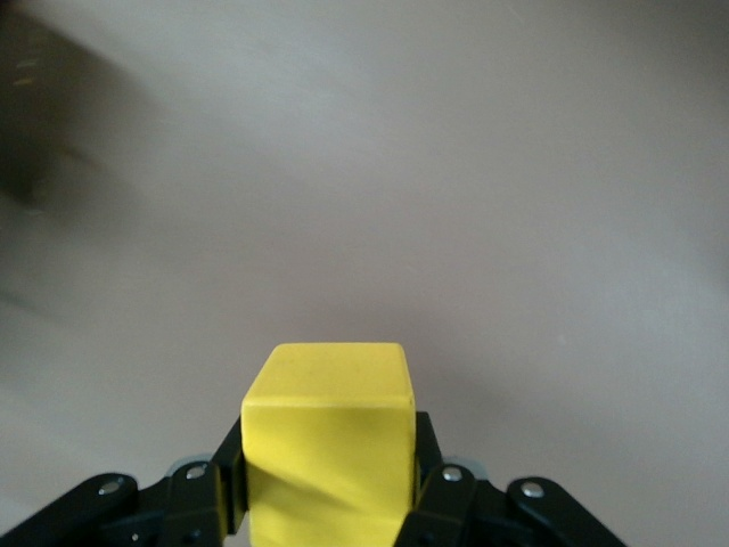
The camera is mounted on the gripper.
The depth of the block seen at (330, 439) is 12.7 centimeters.
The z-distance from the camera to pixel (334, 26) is 41.4 centimeters.
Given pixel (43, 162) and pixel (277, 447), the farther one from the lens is pixel (43, 162).
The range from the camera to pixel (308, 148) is 43.3 centimeters.
